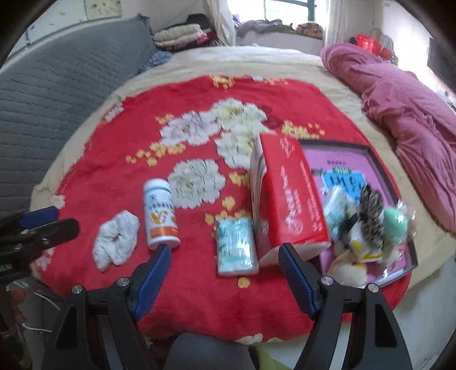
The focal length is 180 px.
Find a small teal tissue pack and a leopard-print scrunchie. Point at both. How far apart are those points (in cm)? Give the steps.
Small teal tissue pack: at (236, 246), depth ≈ 21.5 cm
Leopard-print scrunchie: at (370, 216), depth ≈ 15.8 cm
Gap in the image plane ≈ 16.6 cm
Depth gap = 21.5 - 15.8 = 5.7 cm
Distance = sqrt(gap in the image plane^2 + depth gap^2) = sqrt(16.6^2 + 5.7^2) = 17.6 cm
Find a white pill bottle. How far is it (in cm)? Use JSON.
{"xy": [160, 213], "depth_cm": 24.0}
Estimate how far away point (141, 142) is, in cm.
40.0
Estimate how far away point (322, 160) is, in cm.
32.0
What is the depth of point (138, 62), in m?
0.940
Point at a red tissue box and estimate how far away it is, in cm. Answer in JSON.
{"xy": [288, 205], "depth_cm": 18.3}
